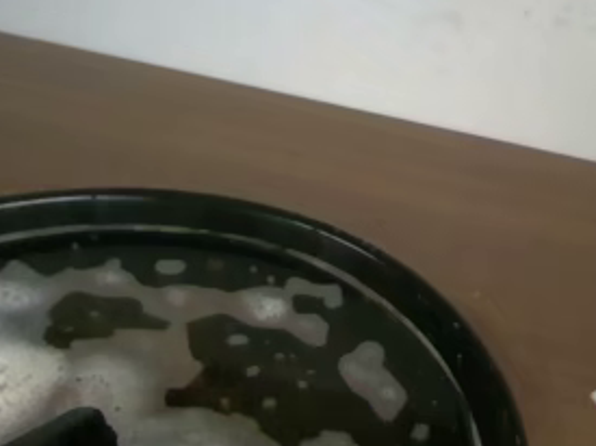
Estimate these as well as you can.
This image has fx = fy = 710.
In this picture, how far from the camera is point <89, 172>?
It's 20.2 inches away.
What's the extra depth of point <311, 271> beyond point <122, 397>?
Estimated 3.2 inches.
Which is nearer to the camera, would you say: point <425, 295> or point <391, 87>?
Closer: point <425, 295>
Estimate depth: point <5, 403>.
Roughly 13.0 inches from the viewpoint.
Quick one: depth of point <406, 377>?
13.6 inches or so.
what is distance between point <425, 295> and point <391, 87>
I'd say 11.5 inches.
